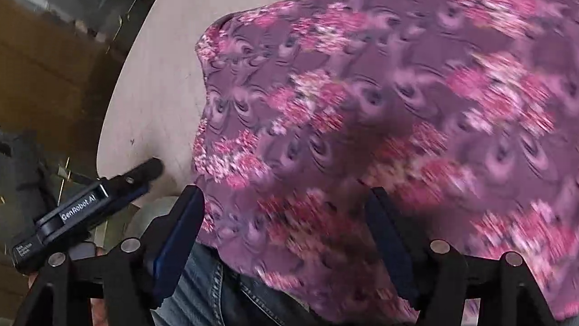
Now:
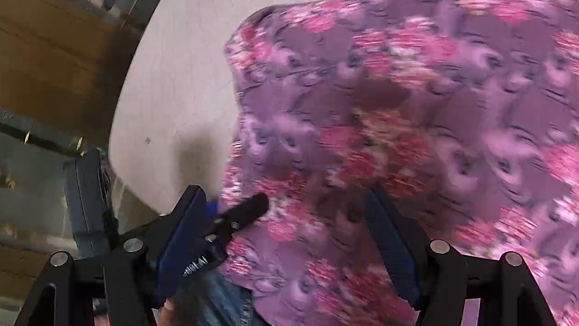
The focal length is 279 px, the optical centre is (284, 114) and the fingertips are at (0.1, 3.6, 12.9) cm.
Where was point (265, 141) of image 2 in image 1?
[224, 109]
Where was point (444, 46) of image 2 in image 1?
[355, 19]
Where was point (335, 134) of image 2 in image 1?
[277, 95]
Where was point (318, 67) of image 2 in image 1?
[264, 51]
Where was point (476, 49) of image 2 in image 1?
[379, 16]
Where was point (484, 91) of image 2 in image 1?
[386, 43]
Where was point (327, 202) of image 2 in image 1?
[273, 148]
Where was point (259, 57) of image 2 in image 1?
[222, 50]
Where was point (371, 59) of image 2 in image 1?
[303, 38]
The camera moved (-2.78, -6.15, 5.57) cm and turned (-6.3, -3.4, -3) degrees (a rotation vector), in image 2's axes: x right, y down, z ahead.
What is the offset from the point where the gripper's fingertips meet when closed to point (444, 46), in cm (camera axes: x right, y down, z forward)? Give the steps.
Match in image 1: (355, 19)
Lens distortion: too large to triangulate
Estimated depth ≈ 16.8 cm
Right of the camera ≈ 11.2 cm
Down from the camera ≈ -4.8 cm
Offset = (right, down, depth) − fingertips = (11.2, -4.8, 16.8) − (0.1, 3.6, 12.9) = (11.1, -8.4, 3.9) cm
Would closing now pinch that exact spot? no
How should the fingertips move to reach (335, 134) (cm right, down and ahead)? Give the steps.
Match in image 1: (277, 95)
Lens distortion: small
With the camera's turn undone = (277, 95) rotated by (6.3, 3.4, 3) degrees = (295, 64)
Parallax in y = 64 − 134 = -70 px
Pixels from centre = 64 − 114 = -50 px
Depth = (focal length × move down − pixels from centre × move ahead) / parallax = (279 × (-6.15) − (-50) × 5.57) / (-70) = (-1715.85 − (-278.5)) / (-70) = -1437.35 / (-70) = 20.5 cm
Right of the camera = (x − centre x) × depth / focal length = (335 − 284) × 20.5 / 279 = 3.7 cm
Down from the camera = (y − centre y) × depth / focal length = (134 − 114) × 20.5 / 279 = 1.5 cm
Offset = (right, down, depth) − fingertips = (3.7, 1.5, 20.5) − (0.1, 3.6, 12.9) = (3.6, -2.1, 7.6) cm
Would closing now pinch that exact spot? no
